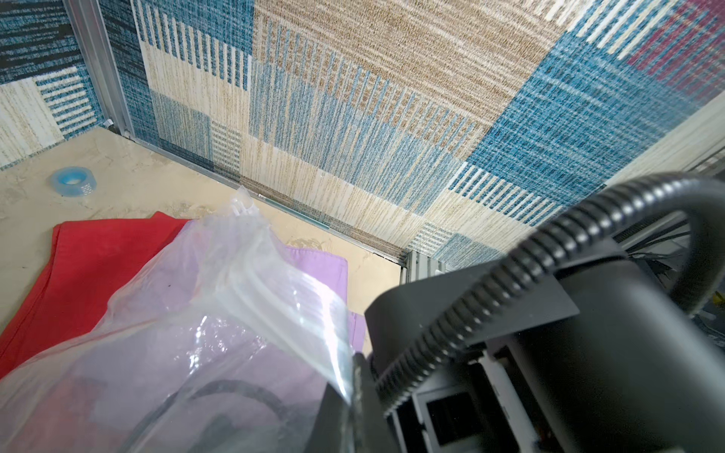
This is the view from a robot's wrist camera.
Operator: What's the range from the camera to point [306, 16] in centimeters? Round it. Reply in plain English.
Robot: The depth at point [306, 16] is 36 centimeters.
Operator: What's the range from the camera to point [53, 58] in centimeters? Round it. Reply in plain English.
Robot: The depth at point [53, 58] is 43 centimeters.
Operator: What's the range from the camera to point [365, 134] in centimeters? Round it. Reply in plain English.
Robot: The depth at point [365, 134] is 45 centimeters.
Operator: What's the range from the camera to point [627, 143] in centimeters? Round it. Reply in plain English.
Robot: The depth at point [627, 143] is 37 centimeters.
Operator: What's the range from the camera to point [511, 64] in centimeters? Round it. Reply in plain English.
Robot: The depth at point [511, 64] is 34 centimeters.
